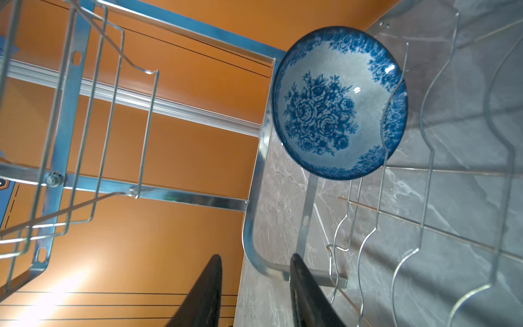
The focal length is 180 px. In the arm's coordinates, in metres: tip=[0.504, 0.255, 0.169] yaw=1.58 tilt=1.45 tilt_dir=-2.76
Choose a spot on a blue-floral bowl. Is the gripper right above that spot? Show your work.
Blue-floral bowl: at (336, 104)
Spot straight below the gripper: (464, 285)
Offset right in the picture ≈ 0.022 m (as if seen from straight overhead; perspective puts the point's pixel left of the landing spot)
Offset up in the picture ≈ 0.142 m
Picture right, in the arm's axes = (cos(yaw), sin(yaw)) = (cos(1.58), sin(1.58)) = (-0.009, 1.000)
Picture up, in the arm's axes = (-sin(yaw), cos(yaw)) = (-1.000, -0.009)
Move = offset right · picture right + offset up · picture up = 0.022 · (-0.009, 1.000) + 0.142 · (-1.000, -0.009) = (-0.142, 0.021) m
New position = tip + move = (0.504, 0.255) + (-0.142, 0.021) = (0.362, 0.276) m
Distance to move = √((-0.142)² + 0.021²) = 0.144 m
Lined up (within 0.02 m)? 0.144 ≥ 0.02, so no
